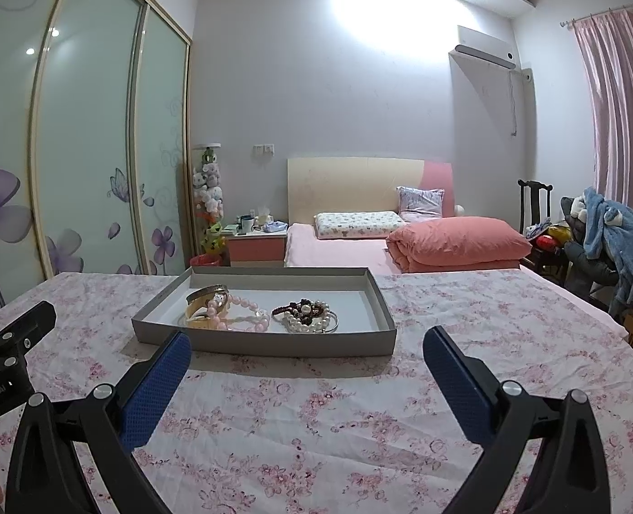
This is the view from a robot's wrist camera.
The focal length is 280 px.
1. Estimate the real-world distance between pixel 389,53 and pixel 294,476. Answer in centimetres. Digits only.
276
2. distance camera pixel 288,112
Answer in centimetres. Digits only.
210
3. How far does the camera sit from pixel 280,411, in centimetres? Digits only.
22
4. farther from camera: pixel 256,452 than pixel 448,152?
No.
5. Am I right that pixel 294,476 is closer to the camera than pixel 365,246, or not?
Yes.
